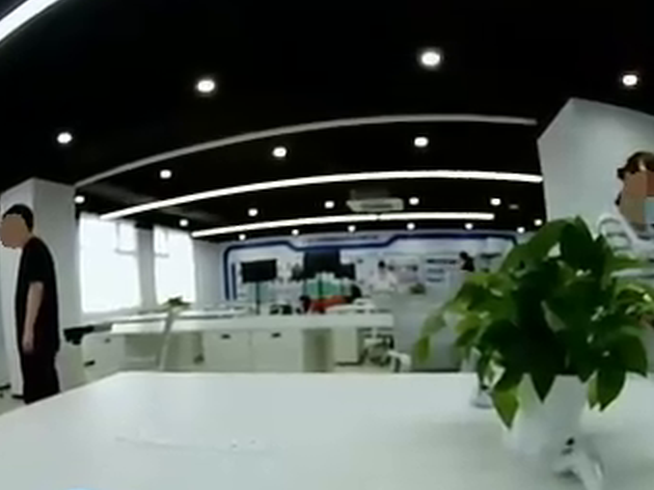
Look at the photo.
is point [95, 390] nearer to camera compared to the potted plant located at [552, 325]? nope
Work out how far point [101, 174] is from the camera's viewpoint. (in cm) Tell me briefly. Estimated at 405 cm.
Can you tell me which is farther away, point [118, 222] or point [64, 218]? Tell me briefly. Point [118, 222], I'd say.
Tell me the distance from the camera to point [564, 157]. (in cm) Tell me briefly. Roughly 293 cm.
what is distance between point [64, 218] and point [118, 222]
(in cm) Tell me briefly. About 177 cm apart.
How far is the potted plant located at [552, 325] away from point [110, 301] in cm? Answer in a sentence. The distance is about 597 cm.
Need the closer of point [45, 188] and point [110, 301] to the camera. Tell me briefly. Point [45, 188], I think.
